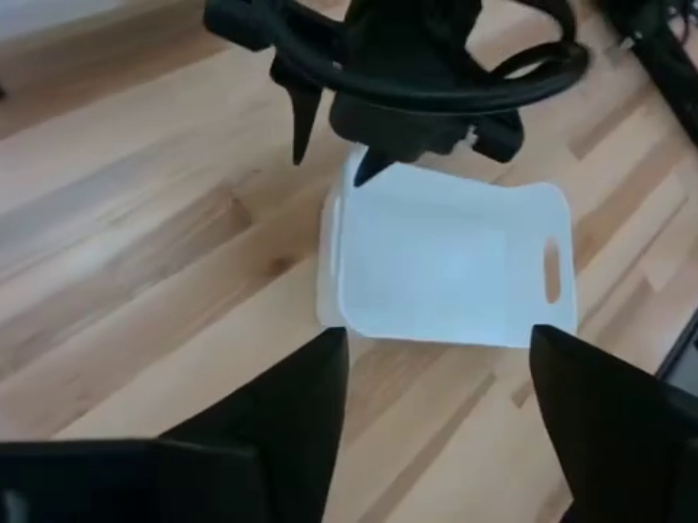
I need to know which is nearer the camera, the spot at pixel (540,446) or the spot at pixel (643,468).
The spot at pixel (643,468) sits closer.
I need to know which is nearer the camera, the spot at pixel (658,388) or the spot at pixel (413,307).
The spot at pixel (658,388) sits closer.
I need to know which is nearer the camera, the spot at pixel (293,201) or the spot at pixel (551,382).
The spot at pixel (551,382) sits closer.
